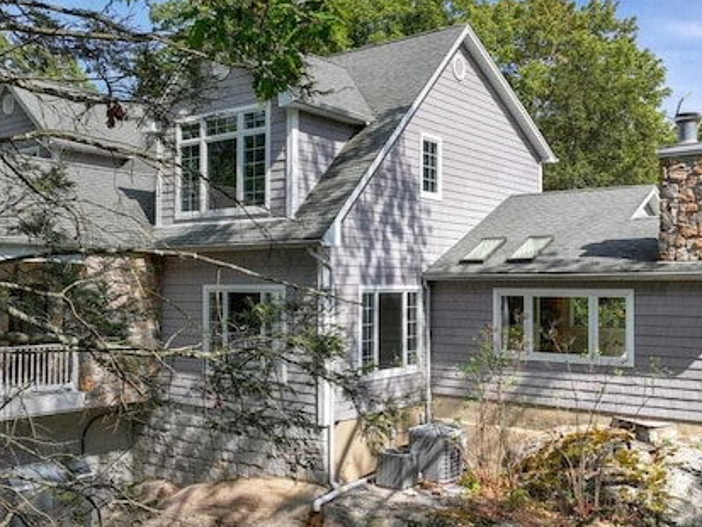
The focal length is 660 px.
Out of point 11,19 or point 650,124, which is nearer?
point 11,19

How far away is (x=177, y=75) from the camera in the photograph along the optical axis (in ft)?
17.1

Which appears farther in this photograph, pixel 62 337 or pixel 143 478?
pixel 143 478

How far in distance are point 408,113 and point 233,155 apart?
3417 mm

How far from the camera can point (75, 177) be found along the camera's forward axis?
13580 mm

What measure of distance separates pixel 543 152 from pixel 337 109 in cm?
725

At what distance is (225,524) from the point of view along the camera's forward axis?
10225 mm

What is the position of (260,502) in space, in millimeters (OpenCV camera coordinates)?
(-1479, 3908, 10610)

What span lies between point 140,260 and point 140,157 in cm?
833

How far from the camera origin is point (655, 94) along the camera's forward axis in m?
28.9

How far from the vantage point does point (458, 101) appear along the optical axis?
46.6 feet

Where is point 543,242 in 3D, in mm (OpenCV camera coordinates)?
(3691, -404, 12925)

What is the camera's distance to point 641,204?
523 inches

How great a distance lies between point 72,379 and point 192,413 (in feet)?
7.40

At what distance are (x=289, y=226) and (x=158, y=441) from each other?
17.2ft

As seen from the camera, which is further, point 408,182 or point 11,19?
point 408,182

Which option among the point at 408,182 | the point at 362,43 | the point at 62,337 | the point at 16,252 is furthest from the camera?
the point at 362,43

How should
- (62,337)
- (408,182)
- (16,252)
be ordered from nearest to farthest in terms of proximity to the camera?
1. (62,337)
2. (16,252)
3. (408,182)

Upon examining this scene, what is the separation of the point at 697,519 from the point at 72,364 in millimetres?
10147

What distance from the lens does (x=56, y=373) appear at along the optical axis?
37.7 ft

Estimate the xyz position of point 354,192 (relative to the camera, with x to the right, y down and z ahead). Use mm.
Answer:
(47, -1184, 11118)

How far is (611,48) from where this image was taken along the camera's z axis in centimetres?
2683

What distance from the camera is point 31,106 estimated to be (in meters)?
14.8
